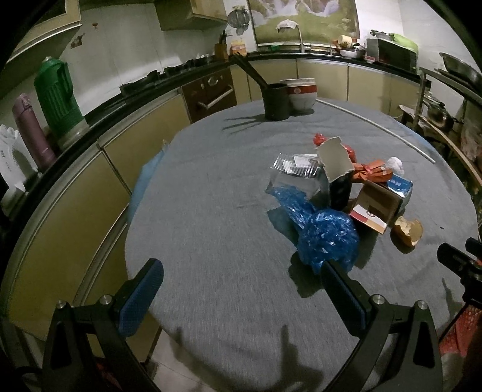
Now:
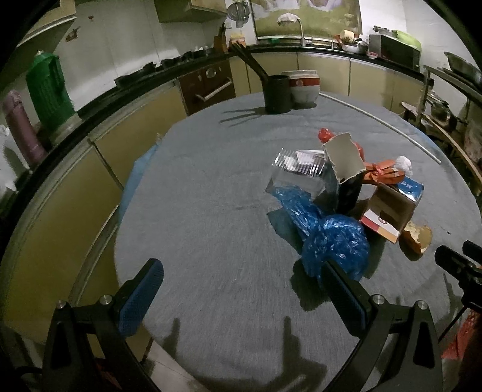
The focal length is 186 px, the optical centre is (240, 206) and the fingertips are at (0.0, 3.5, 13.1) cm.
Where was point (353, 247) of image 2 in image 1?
[342, 236]
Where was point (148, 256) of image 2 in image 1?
[152, 254]
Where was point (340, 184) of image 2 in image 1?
[330, 183]
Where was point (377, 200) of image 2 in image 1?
[365, 195]
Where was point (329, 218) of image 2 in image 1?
[320, 212]
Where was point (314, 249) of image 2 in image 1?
[308, 239]
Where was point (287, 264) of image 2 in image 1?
[285, 256]
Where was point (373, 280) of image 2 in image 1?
[365, 270]
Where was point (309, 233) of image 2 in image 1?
[304, 227]
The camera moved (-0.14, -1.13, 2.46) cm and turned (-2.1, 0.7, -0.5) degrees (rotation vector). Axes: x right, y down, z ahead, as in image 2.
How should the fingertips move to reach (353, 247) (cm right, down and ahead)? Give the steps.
In image 1: (342, 236)
Lens distortion: too large to triangulate
Estimated depth: about 13.2 cm
Right of the camera: about 9.5 cm
Down from the camera: about 3.4 cm
From the fingertips = (right, down, depth) - fingertips = (9.5, 3.4, 13.2) - (0.0, 3.5, 13.1) = (9.5, -0.1, 0.1) cm
Between the fingers? no
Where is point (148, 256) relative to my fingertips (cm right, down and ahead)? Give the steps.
In image 1: (152, 254)
Lens distortion: too large to triangulate
Estimated depth: about 22.8 cm
Right of the camera: about -12.7 cm
Down from the camera: about 6.9 cm
From the fingertips = (right, down, depth) - fingertips = (-12.7, 6.9, 22.8) - (0.0, 3.5, 13.1) = (-12.7, 3.4, 9.7) cm
Between the fingers? no
